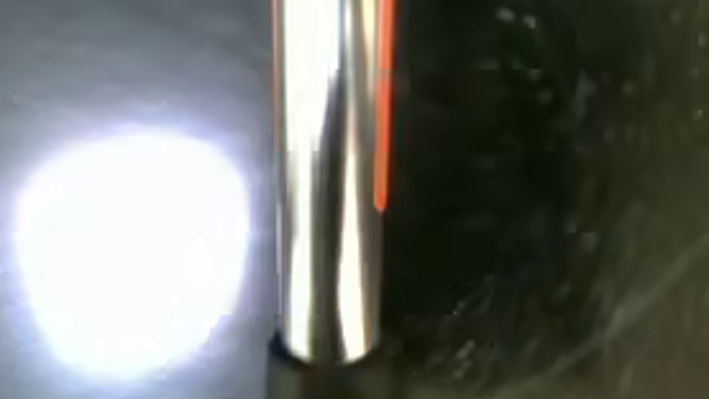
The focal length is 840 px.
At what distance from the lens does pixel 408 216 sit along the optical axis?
4.72 inches

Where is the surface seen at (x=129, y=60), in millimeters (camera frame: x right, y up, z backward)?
(-31, 19, -115)

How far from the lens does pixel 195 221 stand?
4.76 inches

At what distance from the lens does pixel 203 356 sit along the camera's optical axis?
0.418ft

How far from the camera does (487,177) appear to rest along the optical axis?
11.8cm

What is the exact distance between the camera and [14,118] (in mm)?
118

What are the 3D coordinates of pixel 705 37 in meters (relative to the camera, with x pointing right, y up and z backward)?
(0.045, 0.021, -0.110)

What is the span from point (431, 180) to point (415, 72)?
15mm

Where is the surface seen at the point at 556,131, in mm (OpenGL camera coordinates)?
(27, 9, -115)

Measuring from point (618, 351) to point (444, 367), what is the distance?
0.026 m

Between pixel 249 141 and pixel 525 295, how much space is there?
0.046 metres

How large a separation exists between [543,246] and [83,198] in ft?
0.219

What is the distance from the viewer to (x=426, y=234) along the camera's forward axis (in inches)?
4.76

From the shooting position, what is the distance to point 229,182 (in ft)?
0.390

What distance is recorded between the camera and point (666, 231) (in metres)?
0.118

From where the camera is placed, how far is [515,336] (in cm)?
12.4

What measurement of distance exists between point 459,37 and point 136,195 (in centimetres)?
5.1
